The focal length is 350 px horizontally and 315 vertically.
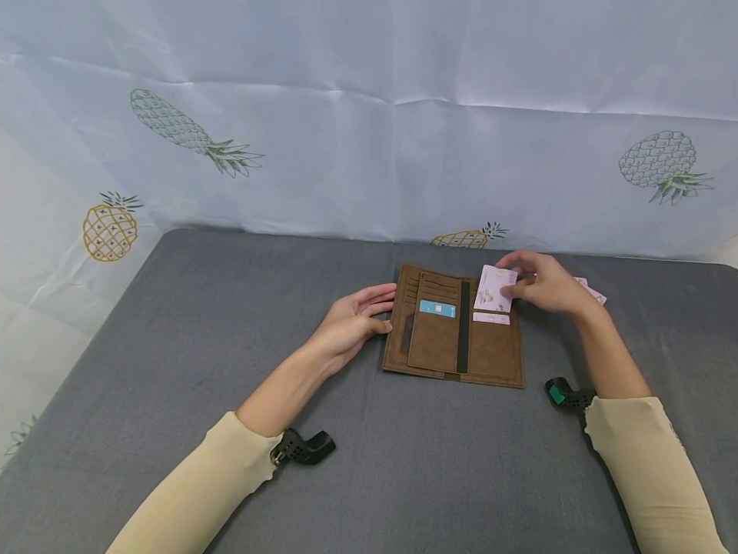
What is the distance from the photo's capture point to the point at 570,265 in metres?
0.588

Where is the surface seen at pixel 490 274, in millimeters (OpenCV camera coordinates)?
(189, -4, 532)

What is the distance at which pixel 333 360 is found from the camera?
43.1 cm

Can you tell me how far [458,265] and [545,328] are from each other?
0.175m

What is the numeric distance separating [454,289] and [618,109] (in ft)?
1.055

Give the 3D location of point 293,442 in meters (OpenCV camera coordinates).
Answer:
(-0.080, 0.199, 0.396)

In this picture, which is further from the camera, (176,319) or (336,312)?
(176,319)

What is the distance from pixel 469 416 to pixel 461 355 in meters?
0.086

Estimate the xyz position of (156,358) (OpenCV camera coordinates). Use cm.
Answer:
(-28.3, 12.1, 51.2)

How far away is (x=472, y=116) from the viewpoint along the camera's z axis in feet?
1.304

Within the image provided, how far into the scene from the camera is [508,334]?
19.50 inches

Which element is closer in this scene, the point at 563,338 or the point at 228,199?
the point at 563,338

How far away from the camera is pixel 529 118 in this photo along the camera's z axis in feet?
1.288

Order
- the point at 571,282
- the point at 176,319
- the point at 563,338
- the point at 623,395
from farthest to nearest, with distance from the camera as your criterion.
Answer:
the point at 176,319 → the point at 563,338 → the point at 571,282 → the point at 623,395

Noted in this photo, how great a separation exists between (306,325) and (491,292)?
11.07 inches

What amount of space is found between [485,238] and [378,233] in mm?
183

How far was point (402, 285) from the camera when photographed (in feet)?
1.746

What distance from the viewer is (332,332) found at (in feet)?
1.426

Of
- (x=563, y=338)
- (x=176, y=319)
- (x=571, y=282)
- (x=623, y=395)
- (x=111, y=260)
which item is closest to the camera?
(x=623, y=395)

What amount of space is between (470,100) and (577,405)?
412mm

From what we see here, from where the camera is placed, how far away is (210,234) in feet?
2.154

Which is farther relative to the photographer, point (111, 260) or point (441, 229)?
point (111, 260)

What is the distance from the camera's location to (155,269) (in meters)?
0.603
